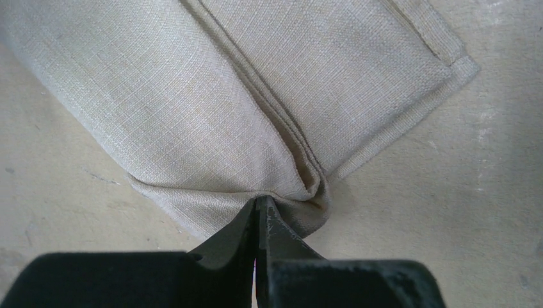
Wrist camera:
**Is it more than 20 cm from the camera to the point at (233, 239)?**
no

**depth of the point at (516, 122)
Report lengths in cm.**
Roughly 10.8 cm from the viewpoint.

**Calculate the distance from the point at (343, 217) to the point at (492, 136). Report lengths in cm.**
approx 7.5 cm

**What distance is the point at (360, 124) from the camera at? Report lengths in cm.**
I'd say 12.4 cm.

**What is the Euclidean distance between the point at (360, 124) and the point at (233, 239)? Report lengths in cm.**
About 7.4 cm, straight-line.

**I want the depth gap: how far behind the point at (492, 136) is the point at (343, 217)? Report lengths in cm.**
It's 3.3 cm deeper.

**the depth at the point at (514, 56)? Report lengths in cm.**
10.1 cm.

